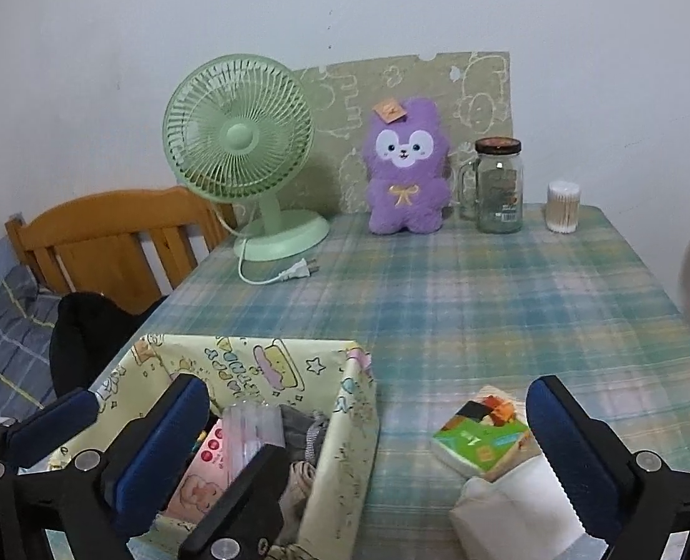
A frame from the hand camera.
Operator: Tell which is farther away: the surface at 160,390 or the surface at 59,368. Use a full sentence.
Robot: In terms of distance to the camera, between the surface at 160,390 and the surface at 59,368 the larger belongs to the surface at 59,368.
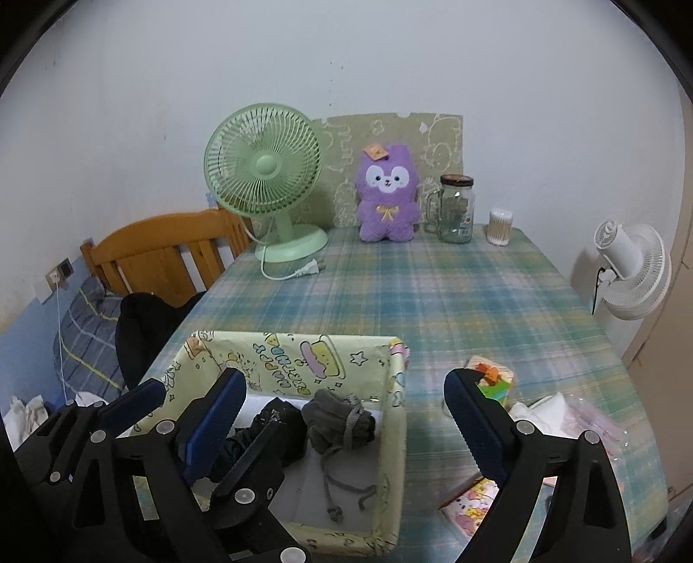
Operator: Tell which is farther away: the surface at 558,342 or the surface at 427,478. Use a full sentence.
Robot: In terms of distance to the camera, between the surface at 558,342 and the surface at 427,478 the larger belongs to the surface at 558,342.
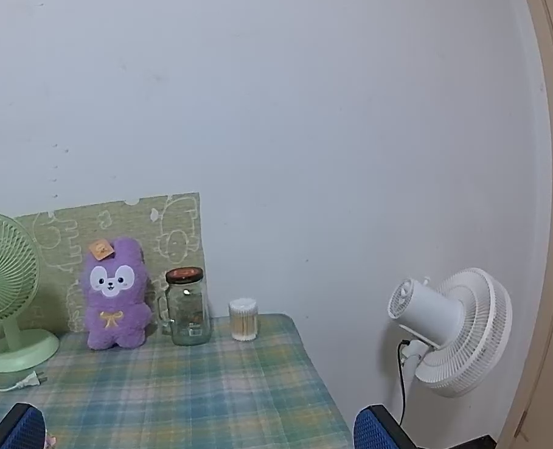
Operator: Tell which is farther away: the surface at 146,429 or the surface at 175,81. Use a full sentence.
Robot: In terms of distance to the camera, between the surface at 146,429 and the surface at 175,81 the larger belongs to the surface at 175,81.
